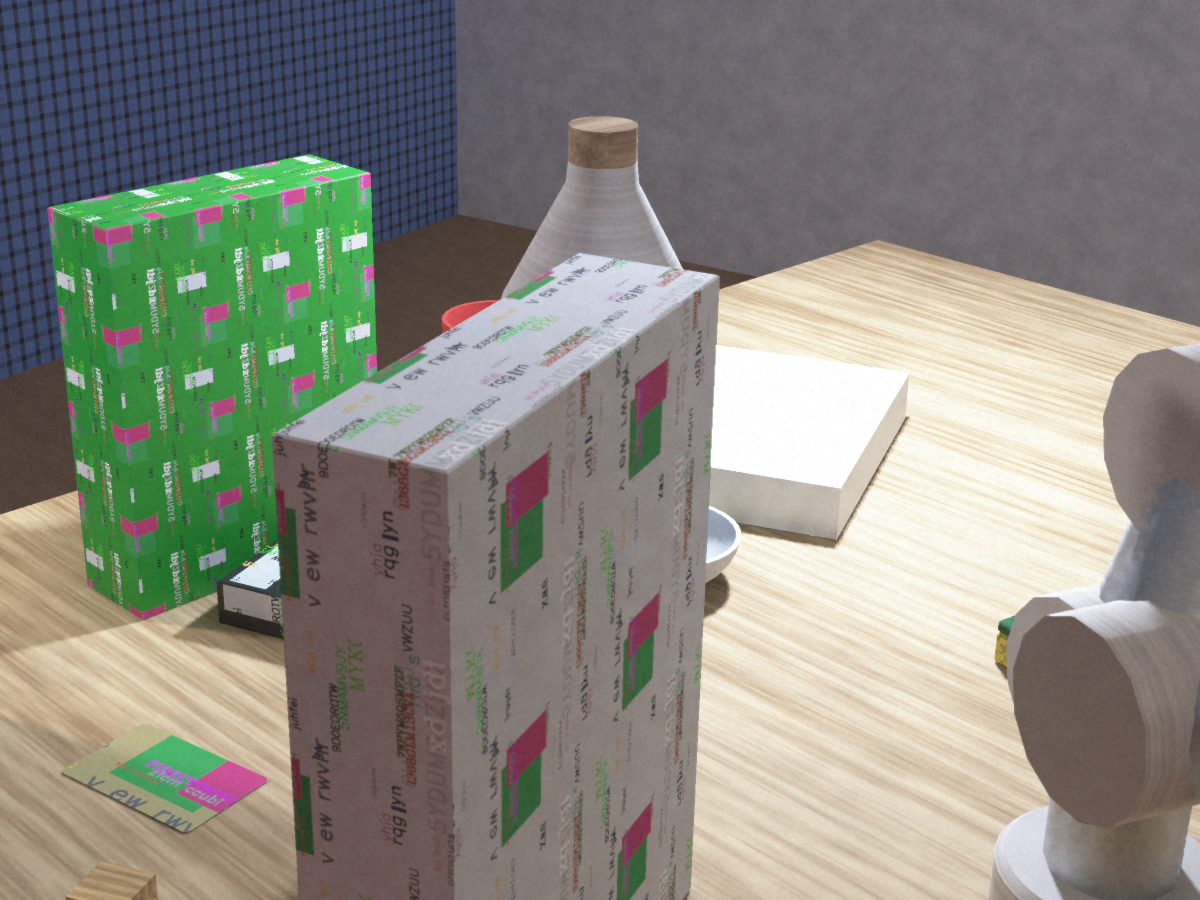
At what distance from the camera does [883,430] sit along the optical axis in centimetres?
120.6

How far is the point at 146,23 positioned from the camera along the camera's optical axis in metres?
3.909

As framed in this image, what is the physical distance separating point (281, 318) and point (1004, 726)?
1.480ft

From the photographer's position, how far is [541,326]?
2.014ft

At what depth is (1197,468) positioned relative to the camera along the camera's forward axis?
607 millimetres

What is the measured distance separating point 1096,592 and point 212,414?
0.507m

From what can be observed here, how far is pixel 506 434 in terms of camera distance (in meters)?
0.530

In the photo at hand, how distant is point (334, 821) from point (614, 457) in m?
0.152

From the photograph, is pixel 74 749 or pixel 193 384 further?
pixel 193 384

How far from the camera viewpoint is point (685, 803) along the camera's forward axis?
753 mm

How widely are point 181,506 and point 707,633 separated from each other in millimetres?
301

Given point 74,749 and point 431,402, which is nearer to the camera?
point 431,402

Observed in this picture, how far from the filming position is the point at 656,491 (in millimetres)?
653

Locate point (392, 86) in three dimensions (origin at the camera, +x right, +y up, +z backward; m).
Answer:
(-0.542, 0.950, -4.662)

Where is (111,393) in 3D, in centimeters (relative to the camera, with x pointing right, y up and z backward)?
(-25.9, 3.0, -94.7)

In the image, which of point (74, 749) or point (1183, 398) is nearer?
point (1183, 398)

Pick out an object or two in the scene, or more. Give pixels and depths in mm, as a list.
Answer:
- box (204, 359): 972 mm

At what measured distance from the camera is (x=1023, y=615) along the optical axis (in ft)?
2.344
